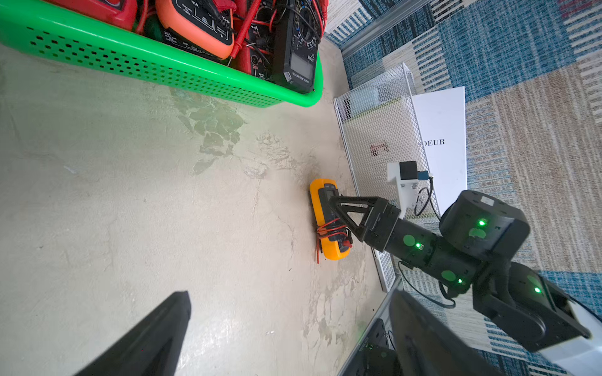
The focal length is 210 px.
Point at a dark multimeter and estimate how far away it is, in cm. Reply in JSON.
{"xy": [295, 43], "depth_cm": 25.4}
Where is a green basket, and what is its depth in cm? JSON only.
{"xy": [44, 30], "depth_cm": 11.9}
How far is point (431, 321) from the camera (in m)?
0.073
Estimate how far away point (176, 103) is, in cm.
25.6
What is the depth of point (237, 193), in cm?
29.4
